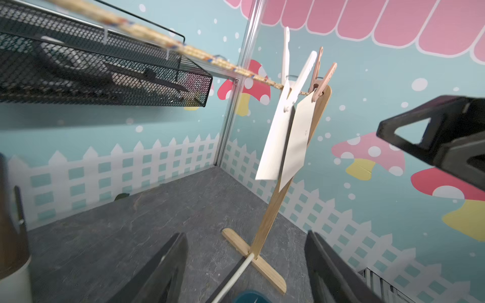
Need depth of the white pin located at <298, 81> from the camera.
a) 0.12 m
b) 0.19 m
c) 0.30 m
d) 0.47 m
b

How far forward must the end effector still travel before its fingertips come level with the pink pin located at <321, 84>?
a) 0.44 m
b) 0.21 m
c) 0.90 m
b

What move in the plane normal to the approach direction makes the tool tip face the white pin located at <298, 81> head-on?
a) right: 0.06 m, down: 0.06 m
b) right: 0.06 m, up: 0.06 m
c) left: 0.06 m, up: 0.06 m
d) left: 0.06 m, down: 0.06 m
b

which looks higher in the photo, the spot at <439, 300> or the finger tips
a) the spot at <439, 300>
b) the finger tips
b

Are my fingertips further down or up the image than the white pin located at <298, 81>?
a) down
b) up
a

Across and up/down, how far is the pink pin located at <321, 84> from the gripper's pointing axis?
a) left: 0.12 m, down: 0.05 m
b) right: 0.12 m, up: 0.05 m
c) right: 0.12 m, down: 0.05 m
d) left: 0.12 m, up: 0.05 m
b

